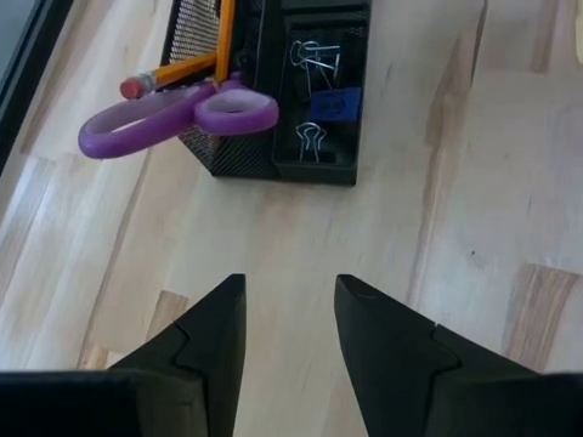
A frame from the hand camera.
The orange pencil at <184, 71> is at a depth of 0.21m.
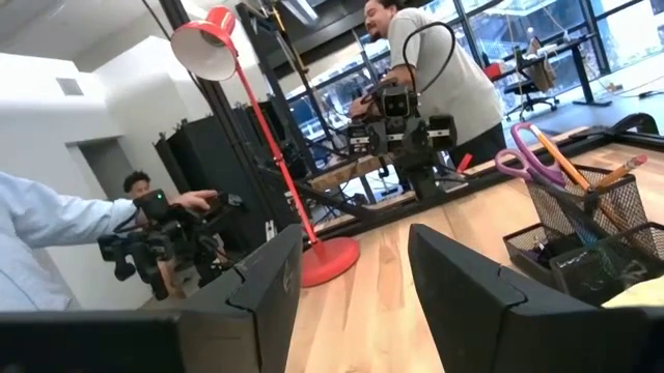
The table at <379, 264> is at a depth of 0.58m.
